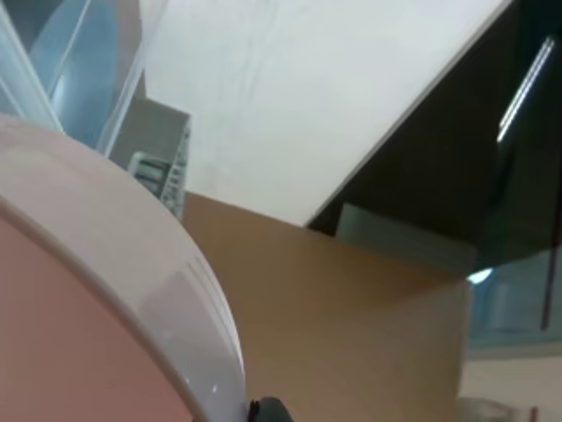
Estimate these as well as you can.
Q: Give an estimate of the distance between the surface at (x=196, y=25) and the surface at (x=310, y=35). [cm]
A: About 14.0 cm apart.
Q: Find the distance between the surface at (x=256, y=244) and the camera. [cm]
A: Maybe 124.6 cm.
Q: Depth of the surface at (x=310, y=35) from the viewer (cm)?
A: 65.5 cm or so.
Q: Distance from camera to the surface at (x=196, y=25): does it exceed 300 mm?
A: Yep
